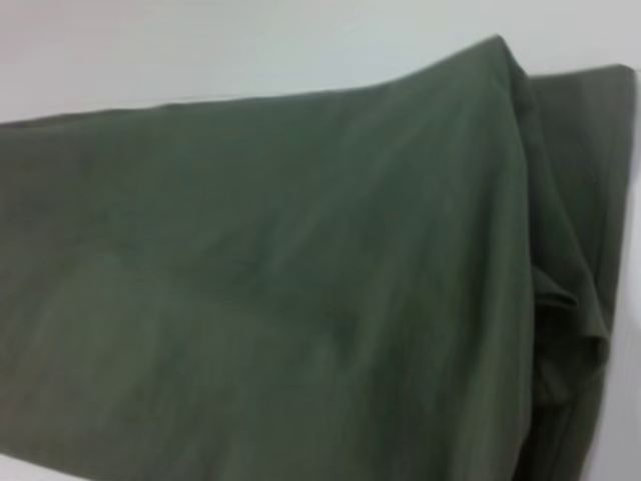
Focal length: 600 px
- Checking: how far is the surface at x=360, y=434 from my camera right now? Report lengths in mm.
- Maybe 229mm.
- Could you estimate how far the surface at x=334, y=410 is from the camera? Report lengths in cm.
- Around 23.6cm.
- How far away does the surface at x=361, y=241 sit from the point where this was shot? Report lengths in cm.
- Approximately 28.6cm.
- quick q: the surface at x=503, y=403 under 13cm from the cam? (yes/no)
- no
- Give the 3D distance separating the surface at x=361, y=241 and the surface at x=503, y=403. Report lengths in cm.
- 10.2cm or so.
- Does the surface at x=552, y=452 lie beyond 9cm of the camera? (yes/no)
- yes
